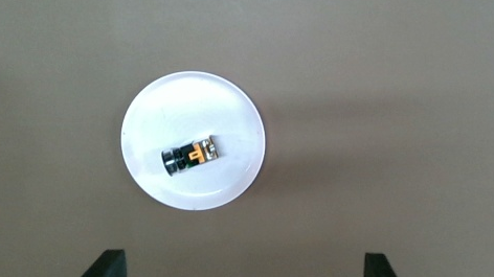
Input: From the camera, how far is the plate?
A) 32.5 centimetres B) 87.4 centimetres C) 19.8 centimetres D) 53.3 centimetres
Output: D
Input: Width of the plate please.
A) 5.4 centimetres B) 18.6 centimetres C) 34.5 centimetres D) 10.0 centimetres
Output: B
